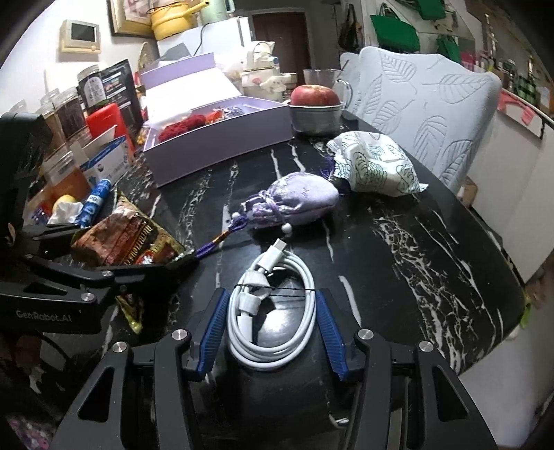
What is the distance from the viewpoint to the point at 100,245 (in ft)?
0.40

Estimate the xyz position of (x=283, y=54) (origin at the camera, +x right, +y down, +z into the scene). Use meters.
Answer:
(0.198, -3.175, 2.728)

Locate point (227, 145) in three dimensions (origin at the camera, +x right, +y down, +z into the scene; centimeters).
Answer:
(-6.3, -12.8, 27.7)

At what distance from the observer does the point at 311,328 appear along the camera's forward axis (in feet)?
0.36

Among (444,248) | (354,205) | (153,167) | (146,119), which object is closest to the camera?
(444,248)

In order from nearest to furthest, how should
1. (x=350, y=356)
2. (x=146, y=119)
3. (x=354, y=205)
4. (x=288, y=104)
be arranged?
(x=350, y=356) → (x=354, y=205) → (x=288, y=104) → (x=146, y=119)

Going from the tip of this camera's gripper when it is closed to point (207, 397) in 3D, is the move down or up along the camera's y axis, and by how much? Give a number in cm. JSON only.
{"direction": "down", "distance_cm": 5.5}

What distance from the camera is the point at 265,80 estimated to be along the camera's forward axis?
15.79 inches

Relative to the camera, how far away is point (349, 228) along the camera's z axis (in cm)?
16.8

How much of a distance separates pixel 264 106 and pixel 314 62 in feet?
12.47

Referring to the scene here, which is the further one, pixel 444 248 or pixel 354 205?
pixel 354 205

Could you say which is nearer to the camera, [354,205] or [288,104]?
[354,205]

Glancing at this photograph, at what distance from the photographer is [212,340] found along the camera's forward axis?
82mm

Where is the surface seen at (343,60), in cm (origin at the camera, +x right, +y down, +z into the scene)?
(35.1, -86.9, 74.2)

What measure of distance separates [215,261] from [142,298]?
0.214ft

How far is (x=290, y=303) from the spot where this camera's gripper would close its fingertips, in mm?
12

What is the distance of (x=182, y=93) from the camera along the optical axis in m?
0.41

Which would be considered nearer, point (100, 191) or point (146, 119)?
point (100, 191)

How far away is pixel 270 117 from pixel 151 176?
209 mm

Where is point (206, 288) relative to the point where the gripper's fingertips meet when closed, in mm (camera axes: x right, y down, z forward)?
(-48, 1, 16)

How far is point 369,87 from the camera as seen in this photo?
17.53 inches

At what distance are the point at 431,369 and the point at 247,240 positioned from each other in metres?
0.15

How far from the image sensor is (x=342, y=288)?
0.434 ft

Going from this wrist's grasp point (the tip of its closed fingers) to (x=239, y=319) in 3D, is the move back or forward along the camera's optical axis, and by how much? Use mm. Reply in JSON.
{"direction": "back", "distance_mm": 19}

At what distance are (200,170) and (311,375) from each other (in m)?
0.28

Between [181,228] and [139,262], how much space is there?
0.232 ft

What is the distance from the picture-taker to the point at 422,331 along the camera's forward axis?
100mm
